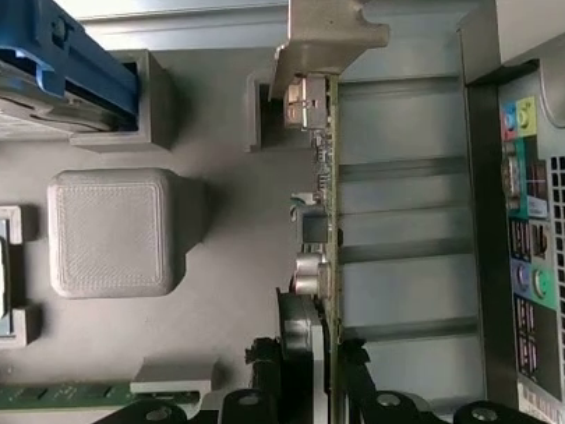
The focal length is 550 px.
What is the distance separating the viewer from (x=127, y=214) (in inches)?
4.76

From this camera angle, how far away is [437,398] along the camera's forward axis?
27.3 cm

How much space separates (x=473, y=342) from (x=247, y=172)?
139 millimetres

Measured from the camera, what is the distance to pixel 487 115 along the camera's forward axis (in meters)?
0.250

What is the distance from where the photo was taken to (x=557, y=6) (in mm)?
169

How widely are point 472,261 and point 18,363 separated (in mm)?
225

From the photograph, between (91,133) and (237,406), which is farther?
(91,133)

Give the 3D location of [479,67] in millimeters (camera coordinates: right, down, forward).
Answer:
(84, -62, 233)

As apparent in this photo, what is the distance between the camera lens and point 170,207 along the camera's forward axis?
0.403ft

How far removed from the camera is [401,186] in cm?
26.9

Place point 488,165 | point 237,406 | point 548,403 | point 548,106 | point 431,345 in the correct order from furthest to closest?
1. point 431,345
2. point 488,165
3. point 548,403
4. point 548,106
5. point 237,406

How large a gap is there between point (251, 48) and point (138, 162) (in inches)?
3.02

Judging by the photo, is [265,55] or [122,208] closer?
[122,208]

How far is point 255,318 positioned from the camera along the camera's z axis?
26.6 cm

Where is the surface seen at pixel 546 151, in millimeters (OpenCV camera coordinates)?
(103, -24, 214)

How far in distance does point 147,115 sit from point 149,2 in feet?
0.251

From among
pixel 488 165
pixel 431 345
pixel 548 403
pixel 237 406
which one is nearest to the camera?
pixel 237 406

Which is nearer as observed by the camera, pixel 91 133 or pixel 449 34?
pixel 91 133

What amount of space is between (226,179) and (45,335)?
115mm

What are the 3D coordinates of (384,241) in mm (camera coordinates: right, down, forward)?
(50, 14, 270)

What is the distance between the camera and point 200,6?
0.263 m

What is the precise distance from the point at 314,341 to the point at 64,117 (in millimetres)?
108

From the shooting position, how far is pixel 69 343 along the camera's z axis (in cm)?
26.3
